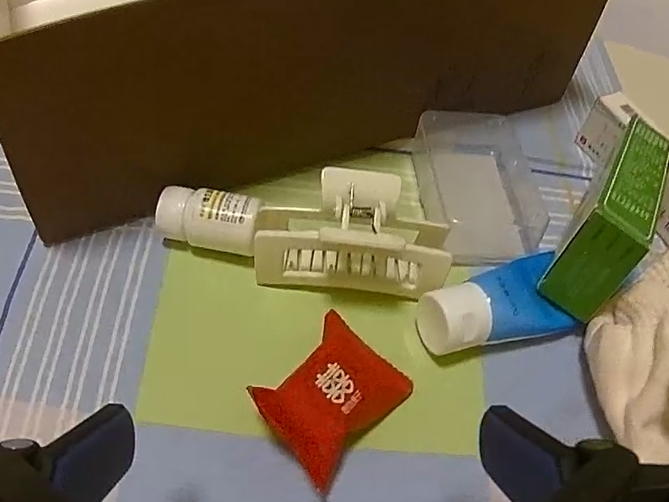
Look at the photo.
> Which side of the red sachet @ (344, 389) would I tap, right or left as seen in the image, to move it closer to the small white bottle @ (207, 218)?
Right
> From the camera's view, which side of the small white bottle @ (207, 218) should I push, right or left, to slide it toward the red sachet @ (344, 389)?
Left
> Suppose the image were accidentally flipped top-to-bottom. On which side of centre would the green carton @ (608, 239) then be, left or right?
Right
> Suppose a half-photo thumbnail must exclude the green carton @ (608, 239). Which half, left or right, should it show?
Left
